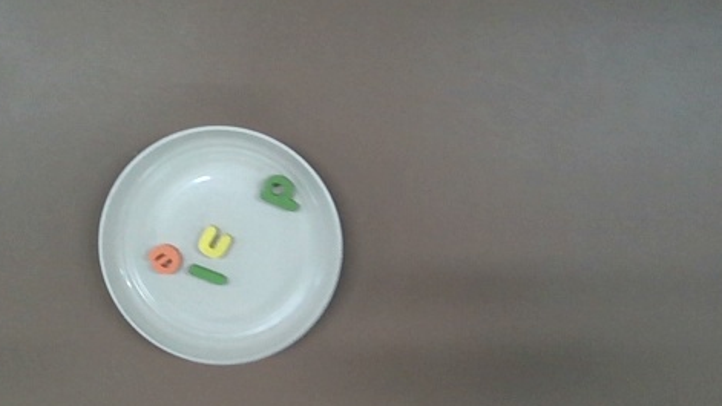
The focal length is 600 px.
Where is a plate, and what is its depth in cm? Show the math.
Pixel: (223, 239)
Endpoints: (98, 245), (341, 245)
Size in the image = 341 - 98 = 243 px
Actual size ~ 19.8 cm
Distance from the camera = focal length * actual size / size in the image = 600 * 19.8 / 243 = 48.9 cm
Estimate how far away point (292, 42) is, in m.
0.484
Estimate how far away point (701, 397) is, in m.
0.557
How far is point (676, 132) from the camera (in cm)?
51.2
